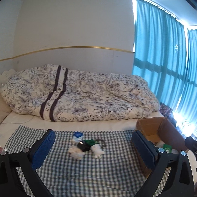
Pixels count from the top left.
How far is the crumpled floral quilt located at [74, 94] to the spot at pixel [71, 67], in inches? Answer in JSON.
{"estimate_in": 22.7}

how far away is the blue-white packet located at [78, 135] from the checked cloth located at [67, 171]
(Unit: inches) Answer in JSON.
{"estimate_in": 9.0}

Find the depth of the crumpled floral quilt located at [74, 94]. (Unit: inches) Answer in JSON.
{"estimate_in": 34.7}

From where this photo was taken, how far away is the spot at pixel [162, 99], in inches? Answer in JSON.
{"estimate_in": 71.2}

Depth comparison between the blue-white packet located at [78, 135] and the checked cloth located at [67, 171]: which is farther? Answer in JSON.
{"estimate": "blue-white packet"}

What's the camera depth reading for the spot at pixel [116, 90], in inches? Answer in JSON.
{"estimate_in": 34.2}

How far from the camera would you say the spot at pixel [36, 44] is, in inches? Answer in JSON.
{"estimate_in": 41.0}

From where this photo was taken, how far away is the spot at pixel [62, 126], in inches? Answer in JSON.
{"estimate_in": 23.2}

